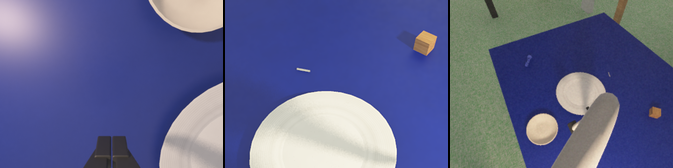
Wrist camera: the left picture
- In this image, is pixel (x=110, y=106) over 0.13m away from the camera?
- Yes.
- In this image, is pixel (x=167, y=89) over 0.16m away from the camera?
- Yes.
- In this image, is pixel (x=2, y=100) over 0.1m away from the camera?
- Yes.
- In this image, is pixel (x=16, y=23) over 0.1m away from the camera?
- Yes.
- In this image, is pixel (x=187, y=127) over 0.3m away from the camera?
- No.
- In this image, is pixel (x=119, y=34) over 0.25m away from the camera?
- No.
